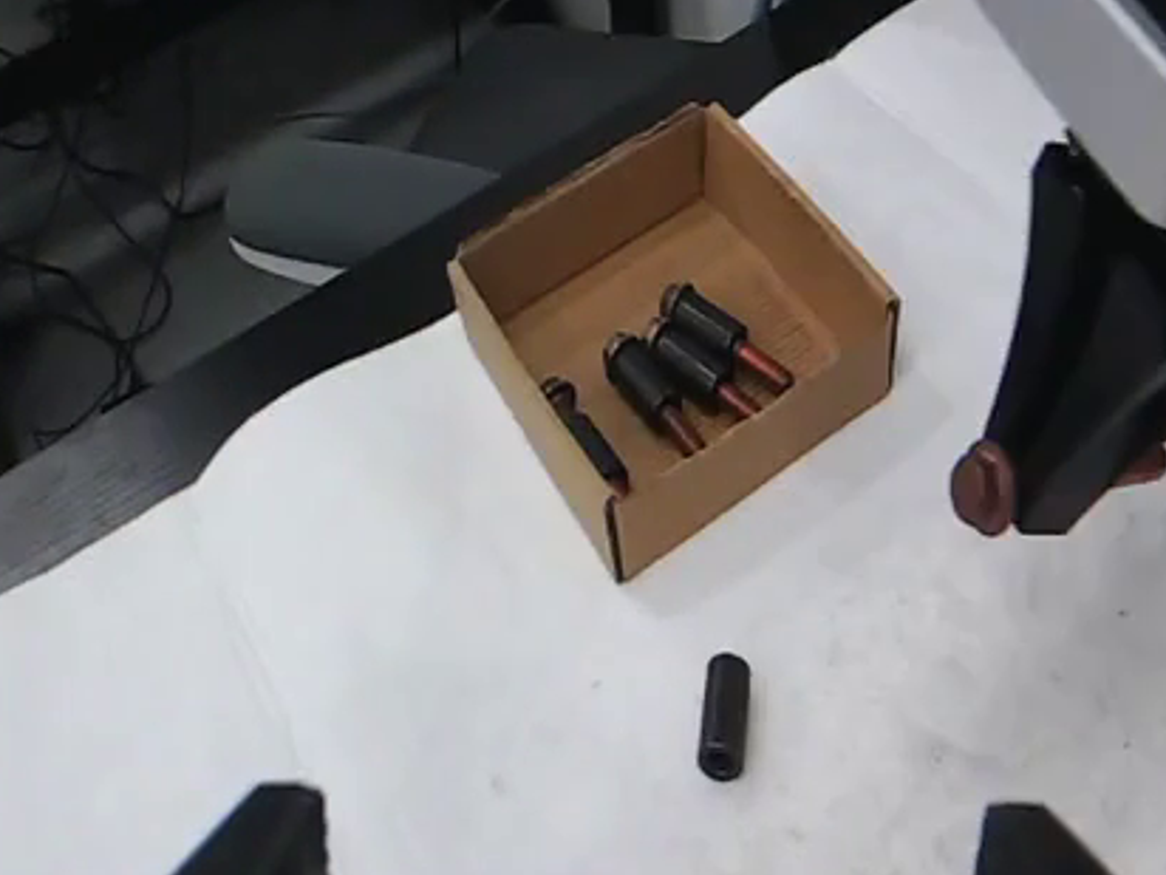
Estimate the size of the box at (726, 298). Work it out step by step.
Actual size ≈ 15.1 cm
Opposite edges: (521, 428), (839, 227)
Size in pixels = √((839 - 521)² + (428 - 227)²) = 376 px
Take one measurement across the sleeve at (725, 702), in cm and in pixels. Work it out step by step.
Actual size ≈ 4.3 cm
Opposite edges: (719, 780), (730, 656)
Size in pixels = √((730 - 719)² + (780 - 656)²) = 124 px
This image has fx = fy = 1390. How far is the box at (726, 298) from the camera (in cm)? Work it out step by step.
Depth = focal length · actual size / size in pixels = 1390 · 15.1 / 376 = 55.8 cm
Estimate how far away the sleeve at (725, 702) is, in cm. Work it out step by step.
Depth = focal length · actual size / size in pixels = 1390 · 4.3 / 124 = 48.2 cm
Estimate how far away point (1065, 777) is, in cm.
45.0
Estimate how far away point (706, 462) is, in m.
0.507
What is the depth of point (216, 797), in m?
0.488
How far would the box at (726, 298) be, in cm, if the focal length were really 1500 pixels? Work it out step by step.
Depth = focal length · actual size / size in pixels = 1500 · 15.1 / 376 = 60.2 cm
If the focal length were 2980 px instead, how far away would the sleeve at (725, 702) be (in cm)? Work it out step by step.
Depth = focal length · actual size / size in pixels = 2980 · 4.3 / 124 = 103.3 cm
